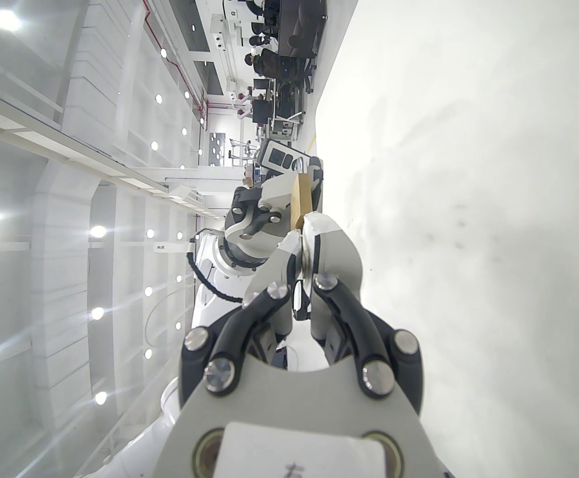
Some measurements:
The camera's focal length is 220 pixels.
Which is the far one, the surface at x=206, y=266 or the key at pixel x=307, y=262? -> the surface at x=206, y=266
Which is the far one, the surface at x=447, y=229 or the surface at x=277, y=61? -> the surface at x=277, y=61
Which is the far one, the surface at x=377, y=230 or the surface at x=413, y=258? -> the surface at x=377, y=230
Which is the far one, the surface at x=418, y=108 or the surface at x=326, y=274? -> the surface at x=418, y=108
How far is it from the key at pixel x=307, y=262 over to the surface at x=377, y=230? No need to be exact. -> 0.21 m
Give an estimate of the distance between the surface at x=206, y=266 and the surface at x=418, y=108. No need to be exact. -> 0.30 m
